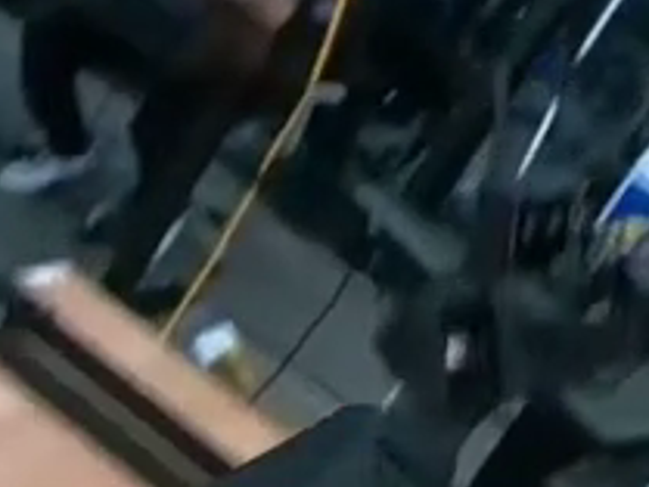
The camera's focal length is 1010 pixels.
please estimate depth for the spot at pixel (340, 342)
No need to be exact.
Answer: Approximately 3196mm.
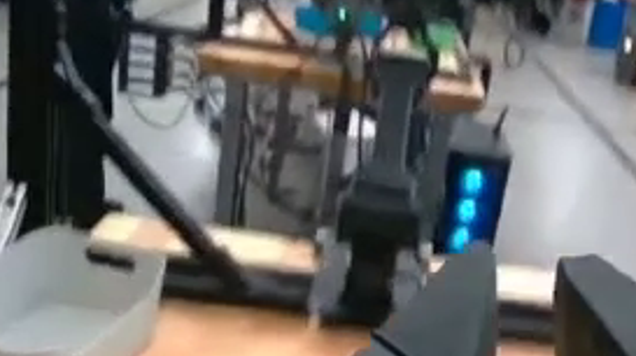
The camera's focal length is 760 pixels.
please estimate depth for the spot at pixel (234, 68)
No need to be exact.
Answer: Approximately 1970mm.
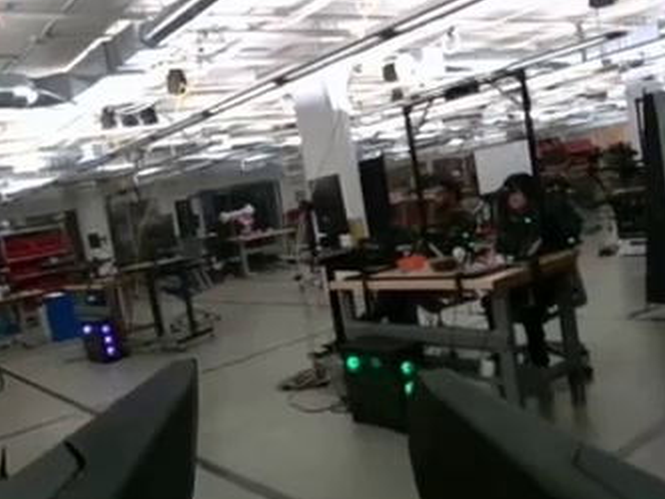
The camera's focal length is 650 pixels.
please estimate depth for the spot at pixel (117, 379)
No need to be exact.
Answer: Approximately 4913mm.
